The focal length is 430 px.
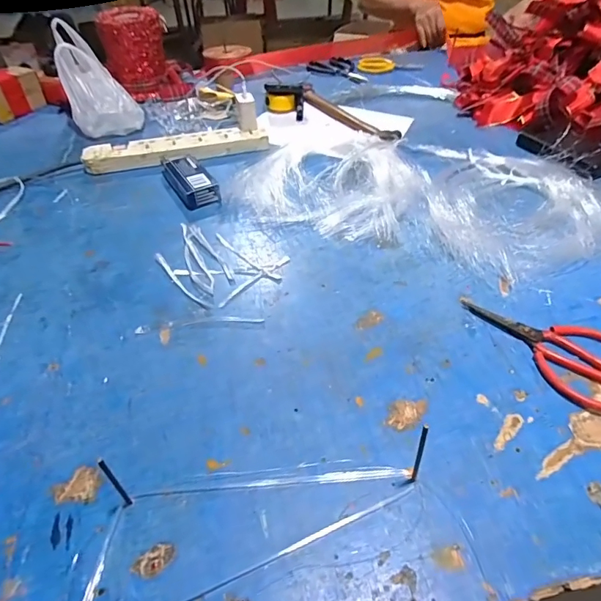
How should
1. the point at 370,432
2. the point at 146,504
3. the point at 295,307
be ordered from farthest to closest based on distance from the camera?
the point at 295,307, the point at 370,432, the point at 146,504

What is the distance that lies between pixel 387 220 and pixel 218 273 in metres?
0.24

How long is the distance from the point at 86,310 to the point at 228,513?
297 mm

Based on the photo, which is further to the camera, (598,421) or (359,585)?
(598,421)

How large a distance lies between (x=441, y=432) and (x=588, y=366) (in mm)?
171

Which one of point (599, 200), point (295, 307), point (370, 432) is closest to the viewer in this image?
point (370, 432)

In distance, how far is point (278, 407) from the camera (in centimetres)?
41.3

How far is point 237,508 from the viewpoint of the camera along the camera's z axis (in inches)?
13.76

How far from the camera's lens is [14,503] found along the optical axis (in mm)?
352

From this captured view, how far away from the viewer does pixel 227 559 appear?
12.87 inches

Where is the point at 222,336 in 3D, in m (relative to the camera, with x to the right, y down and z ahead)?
(-0.086, 0.040, 0.476)

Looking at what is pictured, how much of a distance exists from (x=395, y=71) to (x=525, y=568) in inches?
42.25

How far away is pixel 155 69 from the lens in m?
0.95

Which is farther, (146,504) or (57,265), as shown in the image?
(57,265)

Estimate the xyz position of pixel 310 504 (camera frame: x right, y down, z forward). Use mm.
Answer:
(8, 164, 348)

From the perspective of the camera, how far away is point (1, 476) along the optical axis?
37.0 cm

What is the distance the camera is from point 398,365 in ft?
1.46

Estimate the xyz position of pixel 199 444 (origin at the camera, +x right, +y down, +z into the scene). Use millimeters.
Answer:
(-90, 129, 388)

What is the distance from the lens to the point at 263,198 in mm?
648

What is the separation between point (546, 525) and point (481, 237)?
0.36 metres

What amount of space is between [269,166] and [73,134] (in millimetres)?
435

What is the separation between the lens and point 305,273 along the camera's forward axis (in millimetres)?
549
